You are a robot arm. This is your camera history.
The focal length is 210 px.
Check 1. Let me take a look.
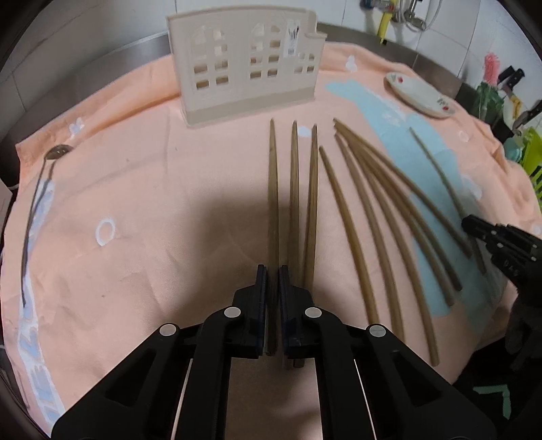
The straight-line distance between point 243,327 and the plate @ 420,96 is 57.6 cm.
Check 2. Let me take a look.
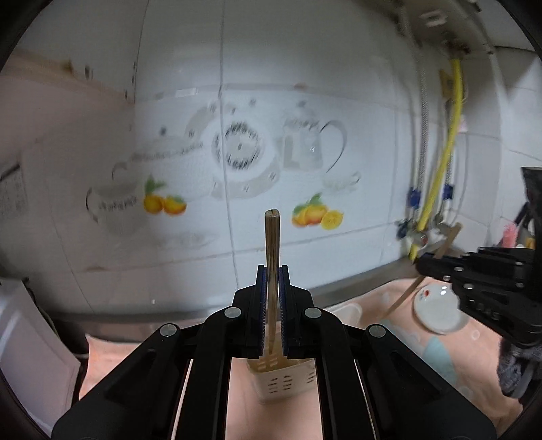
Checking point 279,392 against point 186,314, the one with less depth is point 279,392.
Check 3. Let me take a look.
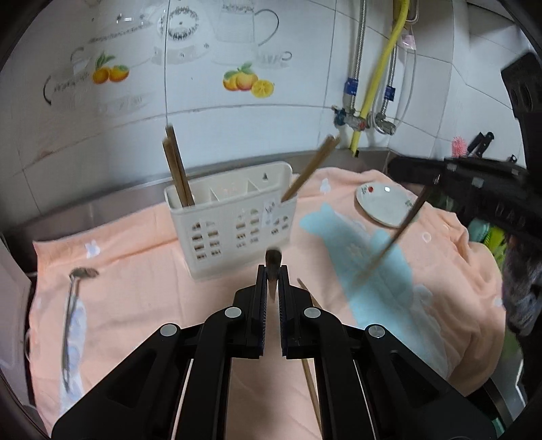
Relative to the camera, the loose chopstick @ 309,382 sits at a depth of 19.8 cm.
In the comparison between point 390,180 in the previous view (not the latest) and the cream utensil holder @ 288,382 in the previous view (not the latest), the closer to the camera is the cream utensil holder @ 288,382 in the previous view (not the latest).
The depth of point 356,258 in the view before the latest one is 41.2 cm.
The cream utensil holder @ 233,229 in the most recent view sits 28.0 cm from the camera.
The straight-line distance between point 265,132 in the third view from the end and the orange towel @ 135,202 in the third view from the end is 15.4 cm.
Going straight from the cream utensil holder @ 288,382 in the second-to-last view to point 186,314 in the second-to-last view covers 21.4 cm.
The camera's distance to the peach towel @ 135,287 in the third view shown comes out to 27.3 cm.
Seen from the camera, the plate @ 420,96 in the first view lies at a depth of 34.8 cm.
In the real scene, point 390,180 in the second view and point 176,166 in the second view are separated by 38.3 cm, point to point.
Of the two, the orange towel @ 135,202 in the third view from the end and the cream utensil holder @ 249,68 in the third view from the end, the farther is the cream utensil holder.
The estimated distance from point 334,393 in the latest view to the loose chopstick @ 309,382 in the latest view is 22.1 cm.
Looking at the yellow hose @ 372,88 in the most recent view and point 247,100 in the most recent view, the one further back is the yellow hose @ 372,88 in the most recent view.
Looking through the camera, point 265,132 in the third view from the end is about 21.8 cm away.
